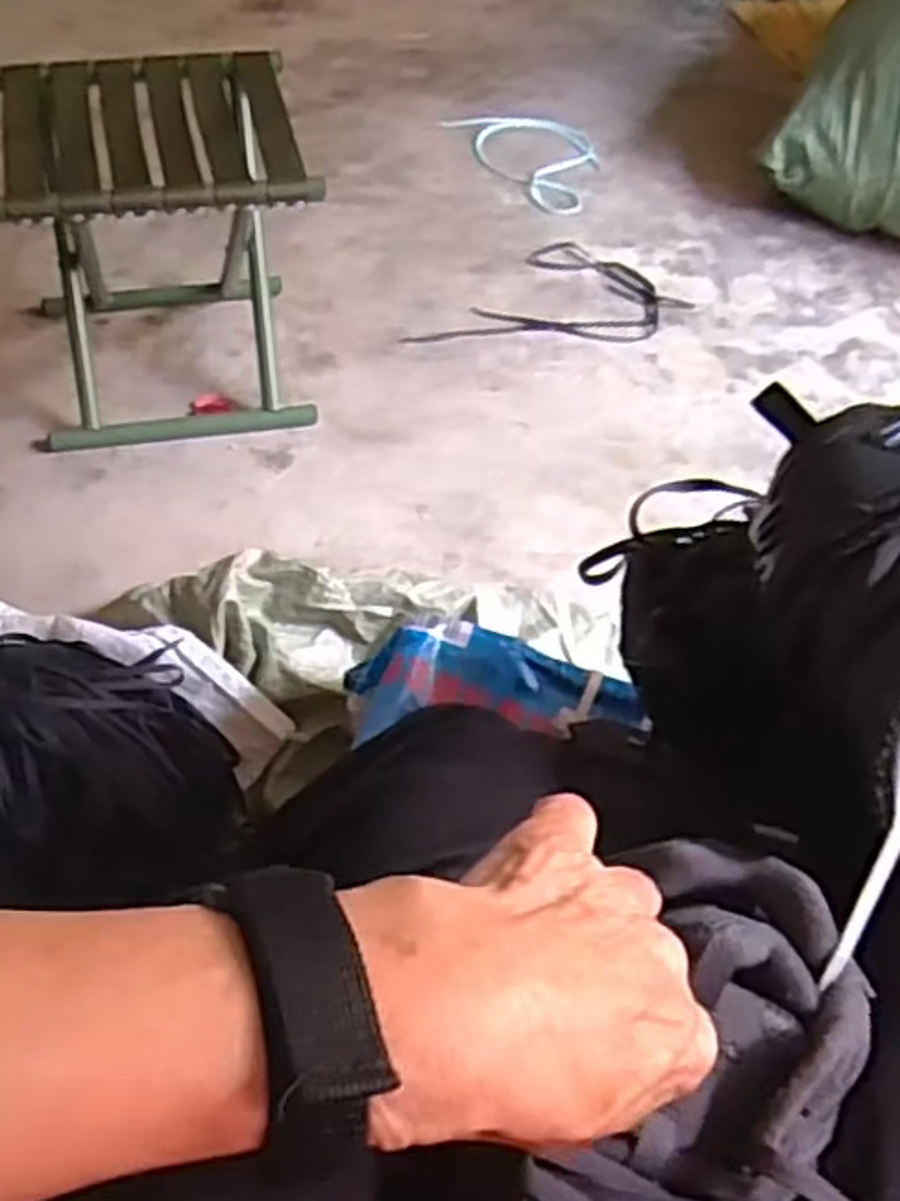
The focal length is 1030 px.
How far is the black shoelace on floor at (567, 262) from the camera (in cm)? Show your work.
Edge pixels: (404, 341), (693, 305)
Real size: about 37.1 cm
Size in the image = sqrt((693 - 404)^2 + (341 - 305)^2) = 291 px
Distance = focal length * real size / size in the image = 1030 * 37.1 / 291 = 131.3 cm
